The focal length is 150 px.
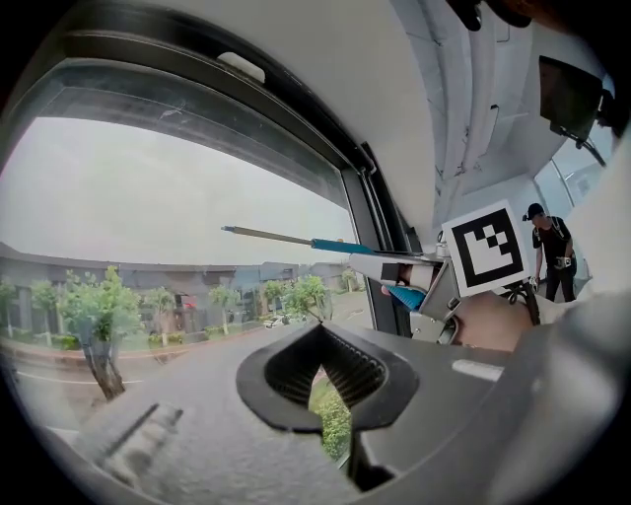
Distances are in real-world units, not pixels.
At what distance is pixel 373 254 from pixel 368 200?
289mm

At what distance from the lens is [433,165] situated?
1.927 feet

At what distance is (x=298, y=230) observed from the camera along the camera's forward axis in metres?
0.28

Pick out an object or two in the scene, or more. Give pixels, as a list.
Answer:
- person [552,251]
- squeegee [295,241]

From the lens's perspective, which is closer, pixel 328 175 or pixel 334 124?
pixel 334 124

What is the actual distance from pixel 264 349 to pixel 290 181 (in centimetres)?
29.6

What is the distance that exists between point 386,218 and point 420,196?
825mm

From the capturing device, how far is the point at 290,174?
0.29m

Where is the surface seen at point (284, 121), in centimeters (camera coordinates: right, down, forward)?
(-7.7, -28.9, 26.9)

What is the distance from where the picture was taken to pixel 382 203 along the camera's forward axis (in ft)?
1.34

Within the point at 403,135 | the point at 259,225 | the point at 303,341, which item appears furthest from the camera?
the point at 403,135

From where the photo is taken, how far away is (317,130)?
0.25 m

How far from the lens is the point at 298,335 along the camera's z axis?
0.08 meters

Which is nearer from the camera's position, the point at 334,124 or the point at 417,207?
the point at 334,124

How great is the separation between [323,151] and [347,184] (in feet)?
0.42

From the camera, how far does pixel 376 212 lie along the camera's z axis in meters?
0.39

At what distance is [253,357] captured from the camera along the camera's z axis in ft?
0.20

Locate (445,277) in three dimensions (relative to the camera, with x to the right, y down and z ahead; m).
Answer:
(0.111, 0.024, 0.107)
